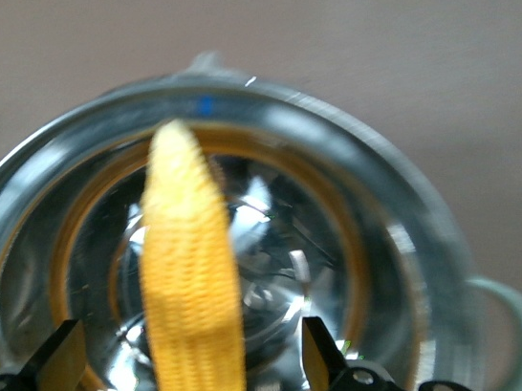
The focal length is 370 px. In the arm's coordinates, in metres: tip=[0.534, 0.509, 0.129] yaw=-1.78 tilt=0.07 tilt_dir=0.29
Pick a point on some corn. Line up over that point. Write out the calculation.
Corn: at (190, 288)
Spot straight below the gripper: (198, 308)
Offset right in the picture: about -0.003 m
Offset up in the picture: about 0.011 m
Picture right, in the arm's axes = (cos(yaw), sin(yaw)) = (cos(-1.78), sin(-1.78)) = (-0.208, -0.978)
Picture up, in the arm's axes = (-sin(yaw), cos(yaw)) = (0.978, -0.208)
Move = offset right * picture right + offset up * picture up = -0.003 * (-0.208, -0.978) + 0.011 * (0.978, -0.208) = (0.011, 0.001) m
New position = tip + move = (0.534, 0.509) + (0.011, 0.001) = (0.545, 0.510) m
Length of the move = sqrt(0.011^2 + 0.001^2) = 0.011 m
Lined up before moving (within 0.02 m)? 0.011 < 0.02, so yes
